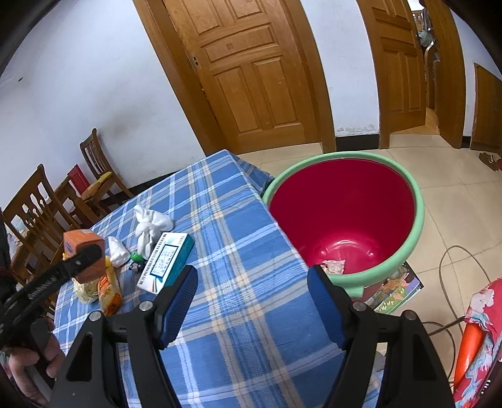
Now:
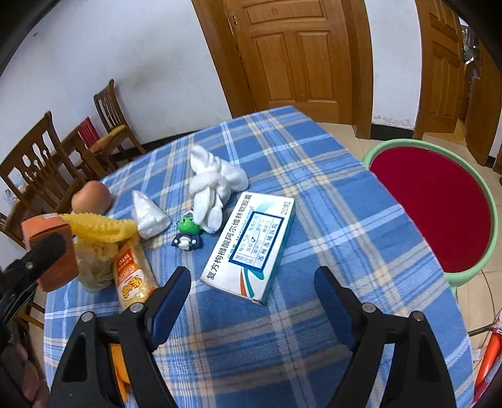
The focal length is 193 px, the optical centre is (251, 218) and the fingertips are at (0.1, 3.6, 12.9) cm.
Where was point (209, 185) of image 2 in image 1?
[143, 230]
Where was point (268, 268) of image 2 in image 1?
[165, 276]
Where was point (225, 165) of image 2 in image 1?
[156, 215]
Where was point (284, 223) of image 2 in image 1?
[178, 249]
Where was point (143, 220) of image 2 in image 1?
[113, 255]
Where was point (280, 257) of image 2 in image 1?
[178, 270]
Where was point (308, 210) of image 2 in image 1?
[202, 239]
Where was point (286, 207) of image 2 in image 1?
[181, 240]
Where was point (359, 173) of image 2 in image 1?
[248, 203]
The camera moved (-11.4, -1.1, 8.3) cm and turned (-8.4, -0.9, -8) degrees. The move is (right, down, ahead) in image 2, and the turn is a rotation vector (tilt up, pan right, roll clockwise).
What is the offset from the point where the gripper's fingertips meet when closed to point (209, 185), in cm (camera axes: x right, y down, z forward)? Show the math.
In image 1: (143, 230)
Lens distortion: too large to triangulate
Depth by eye ≈ 17.0 cm
Right of the camera = (x - centre x) * depth / focal length = (209 - 251) * 17.0 / 193 = -3.7 cm
Down from the camera = (y - centre y) * depth / focal length = (185 - 218) * 17.0 / 193 = -2.9 cm
From the fingertips = (right, down, depth) - fingertips = (-3.7, -2.9, 17.0) - (0.1, 3.6, 12.9) = (-3.8, -6.5, 4.1) cm
Between the fingers? no
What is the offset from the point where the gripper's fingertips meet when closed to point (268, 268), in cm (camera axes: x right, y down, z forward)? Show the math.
In image 1: (165, 276)
Lens distortion: too large to triangulate
Depth by eye ≈ 12.8 cm
Right of the camera = (x - centre x) * depth / focal length = (268 - 251) * 12.8 / 193 = 1.1 cm
Down from the camera = (y - centre y) * depth / focal length = (268 - 218) * 12.8 / 193 = 3.3 cm
From the fingertips = (right, down, depth) - fingertips = (1.1, 3.3, 12.8) - (0.1, 3.6, 12.9) = (1.0, -0.3, -0.1) cm
Between the fingers? yes
